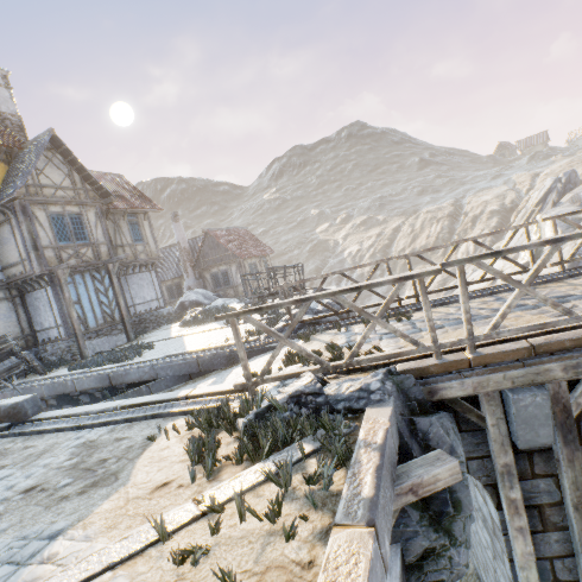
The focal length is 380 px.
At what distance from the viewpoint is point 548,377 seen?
463 centimetres

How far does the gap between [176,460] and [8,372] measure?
12148 mm

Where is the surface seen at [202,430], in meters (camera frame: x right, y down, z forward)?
(-1.14, 1.78, 4.77)

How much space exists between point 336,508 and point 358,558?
0.57 m

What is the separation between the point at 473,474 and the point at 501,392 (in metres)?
1.18

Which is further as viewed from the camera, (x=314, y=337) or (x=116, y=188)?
(x=116, y=188)

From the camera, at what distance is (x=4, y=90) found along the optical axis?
18.6m

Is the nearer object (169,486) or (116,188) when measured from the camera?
(169,486)

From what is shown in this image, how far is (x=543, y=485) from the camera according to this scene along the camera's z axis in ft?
16.3

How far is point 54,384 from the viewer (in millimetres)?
11636

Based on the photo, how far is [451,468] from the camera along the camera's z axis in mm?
3516

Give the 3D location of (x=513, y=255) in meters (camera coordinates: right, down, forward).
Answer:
(19.79, -3.07, 34.77)

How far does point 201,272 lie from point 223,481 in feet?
94.9

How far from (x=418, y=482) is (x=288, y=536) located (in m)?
1.43

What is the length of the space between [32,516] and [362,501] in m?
3.43

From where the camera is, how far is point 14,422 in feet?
24.0

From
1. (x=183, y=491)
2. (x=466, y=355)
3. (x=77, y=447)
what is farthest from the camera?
(x=77, y=447)

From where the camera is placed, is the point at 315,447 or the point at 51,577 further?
the point at 315,447

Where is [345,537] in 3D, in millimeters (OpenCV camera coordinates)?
(343, 1585, 2428)

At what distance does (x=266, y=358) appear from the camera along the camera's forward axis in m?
8.50

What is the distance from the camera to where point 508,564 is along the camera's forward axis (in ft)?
17.0

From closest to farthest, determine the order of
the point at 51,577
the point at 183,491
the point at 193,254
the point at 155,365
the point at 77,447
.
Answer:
the point at 51,577 < the point at 183,491 < the point at 77,447 < the point at 155,365 < the point at 193,254

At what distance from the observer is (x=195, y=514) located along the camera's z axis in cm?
307
